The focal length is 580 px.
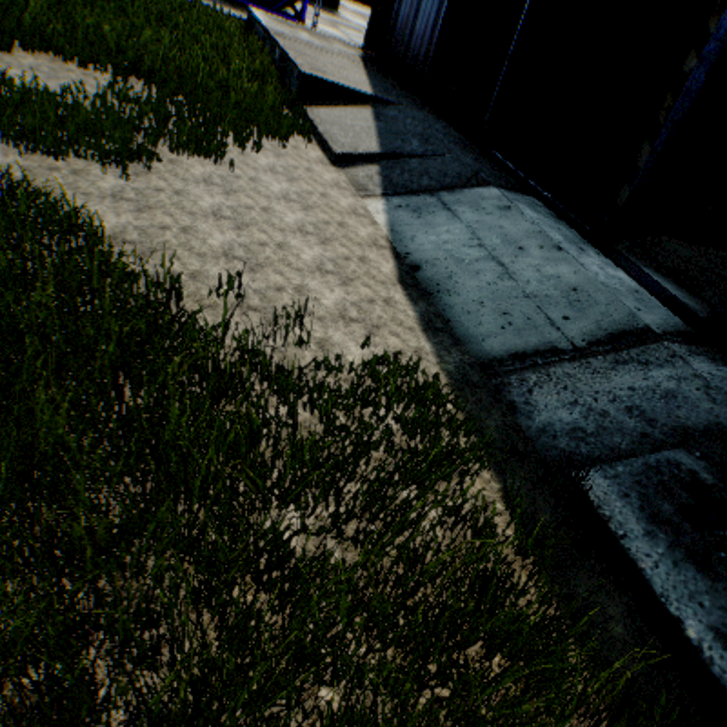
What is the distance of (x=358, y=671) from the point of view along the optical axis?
2.83 metres

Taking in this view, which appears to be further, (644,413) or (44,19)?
(44,19)

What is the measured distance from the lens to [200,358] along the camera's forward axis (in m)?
4.38

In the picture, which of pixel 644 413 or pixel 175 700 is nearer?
pixel 175 700

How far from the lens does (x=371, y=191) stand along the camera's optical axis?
958cm

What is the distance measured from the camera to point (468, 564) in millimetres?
3264

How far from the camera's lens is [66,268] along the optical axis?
5.10 m

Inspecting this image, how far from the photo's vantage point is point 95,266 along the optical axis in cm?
447

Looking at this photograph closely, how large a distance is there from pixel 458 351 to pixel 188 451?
10.7 ft

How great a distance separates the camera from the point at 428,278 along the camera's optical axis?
7430 mm

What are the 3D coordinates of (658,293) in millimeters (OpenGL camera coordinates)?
(4010, 931, -7545)

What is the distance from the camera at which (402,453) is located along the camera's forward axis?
13.4 ft

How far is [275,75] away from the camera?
13.2 meters

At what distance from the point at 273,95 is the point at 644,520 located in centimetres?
994

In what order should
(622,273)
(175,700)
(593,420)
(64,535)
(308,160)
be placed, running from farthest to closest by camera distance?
1. (308,160)
2. (622,273)
3. (593,420)
4. (64,535)
5. (175,700)

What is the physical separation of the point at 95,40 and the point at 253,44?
5.76 m

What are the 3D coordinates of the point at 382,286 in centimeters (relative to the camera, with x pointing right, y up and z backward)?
(28, 86, -695)

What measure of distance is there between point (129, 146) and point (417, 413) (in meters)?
5.27

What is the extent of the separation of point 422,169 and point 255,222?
4.06 metres

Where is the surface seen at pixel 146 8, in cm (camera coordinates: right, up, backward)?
(-454, 759, -1457)

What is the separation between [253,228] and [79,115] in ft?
8.34

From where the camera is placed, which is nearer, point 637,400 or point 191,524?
point 191,524

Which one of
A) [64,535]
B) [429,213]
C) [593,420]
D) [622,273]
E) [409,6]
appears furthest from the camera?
[409,6]
